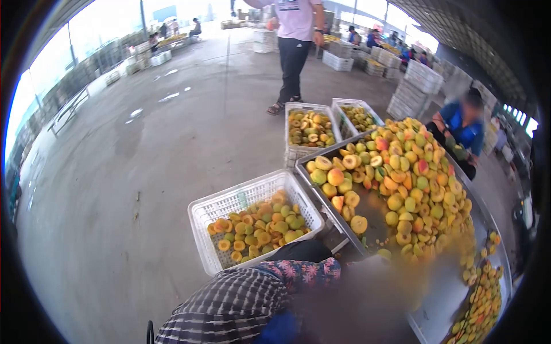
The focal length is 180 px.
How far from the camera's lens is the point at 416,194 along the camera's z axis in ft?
1.809

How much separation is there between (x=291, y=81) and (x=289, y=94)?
16.2cm

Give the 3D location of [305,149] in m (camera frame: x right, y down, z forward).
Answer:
(0.182, -0.117, 1.041)

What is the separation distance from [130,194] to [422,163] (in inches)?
70.82

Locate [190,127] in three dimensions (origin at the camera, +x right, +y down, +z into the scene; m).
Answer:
(-0.788, -0.388, 1.486)

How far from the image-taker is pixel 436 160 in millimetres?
556

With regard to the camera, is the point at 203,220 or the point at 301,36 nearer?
the point at 203,220

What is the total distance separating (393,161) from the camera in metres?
0.616

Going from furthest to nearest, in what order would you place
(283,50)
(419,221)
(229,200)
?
(283,50) > (229,200) > (419,221)

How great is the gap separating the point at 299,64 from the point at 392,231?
141.2 centimetres

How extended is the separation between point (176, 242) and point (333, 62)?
11.225ft

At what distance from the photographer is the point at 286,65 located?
4.344 feet

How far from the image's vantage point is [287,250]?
0.545 meters

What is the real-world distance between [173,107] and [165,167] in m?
1.063

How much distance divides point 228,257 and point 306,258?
1.614 feet

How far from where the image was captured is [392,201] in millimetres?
588

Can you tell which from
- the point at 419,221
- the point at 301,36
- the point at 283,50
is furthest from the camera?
the point at 283,50

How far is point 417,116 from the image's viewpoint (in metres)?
1.778

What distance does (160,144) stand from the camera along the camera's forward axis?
4.342ft

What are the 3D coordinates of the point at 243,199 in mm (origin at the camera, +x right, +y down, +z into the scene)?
(-162, 157, 902)

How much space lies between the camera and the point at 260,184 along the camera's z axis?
0.872 m

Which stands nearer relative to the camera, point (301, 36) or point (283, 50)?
point (301, 36)

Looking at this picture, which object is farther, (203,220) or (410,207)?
(203,220)
